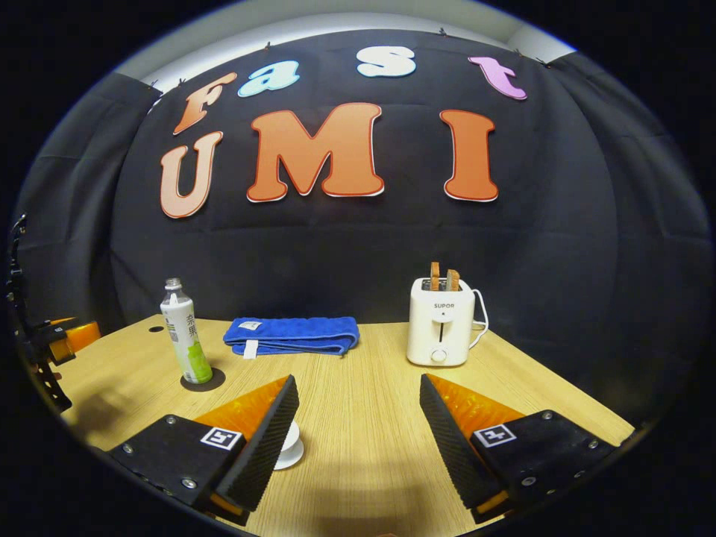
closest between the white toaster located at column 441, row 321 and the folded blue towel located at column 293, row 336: the white toaster
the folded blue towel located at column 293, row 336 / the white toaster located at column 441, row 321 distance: 32.6 centimeters
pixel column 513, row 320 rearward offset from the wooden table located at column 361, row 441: 39.4 centimeters
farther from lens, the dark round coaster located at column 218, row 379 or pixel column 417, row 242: pixel column 417, row 242
